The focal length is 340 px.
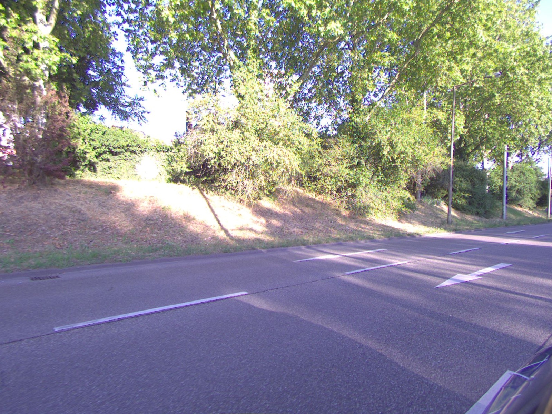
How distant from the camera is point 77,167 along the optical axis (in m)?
17.1

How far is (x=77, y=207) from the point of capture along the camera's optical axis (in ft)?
37.6

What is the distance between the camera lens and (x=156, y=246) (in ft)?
32.6

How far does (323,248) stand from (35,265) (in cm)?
863

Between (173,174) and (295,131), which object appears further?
(173,174)

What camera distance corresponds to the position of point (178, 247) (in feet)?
32.6

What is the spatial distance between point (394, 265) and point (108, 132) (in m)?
15.8

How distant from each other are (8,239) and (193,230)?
5.65 m

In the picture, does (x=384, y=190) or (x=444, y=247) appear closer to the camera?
(x=444, y=247)

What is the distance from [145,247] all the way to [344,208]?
14.4 metres

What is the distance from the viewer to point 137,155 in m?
19.6

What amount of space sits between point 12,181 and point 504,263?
16.1 metres

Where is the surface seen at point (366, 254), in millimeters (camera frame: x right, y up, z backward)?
(2773, -1424, -10882)

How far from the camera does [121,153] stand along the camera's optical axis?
61.6 ft

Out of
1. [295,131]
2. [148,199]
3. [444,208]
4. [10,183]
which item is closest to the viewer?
[10,183]

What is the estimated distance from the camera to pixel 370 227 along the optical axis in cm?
1938

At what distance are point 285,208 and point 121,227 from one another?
897 centimetres

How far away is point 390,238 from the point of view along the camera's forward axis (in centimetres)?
1690

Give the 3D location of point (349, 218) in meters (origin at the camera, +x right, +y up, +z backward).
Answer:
(4.31, -0.63, -20.60)

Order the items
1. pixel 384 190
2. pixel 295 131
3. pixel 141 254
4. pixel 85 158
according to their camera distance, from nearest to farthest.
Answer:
pixel 141 254
pixel 295 131
pixel 85 158
pixel 384 190

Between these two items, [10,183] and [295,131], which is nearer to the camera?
[10,183]

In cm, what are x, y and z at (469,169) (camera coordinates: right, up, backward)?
(1994, 378, -3708)

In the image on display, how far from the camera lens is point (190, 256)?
945cm
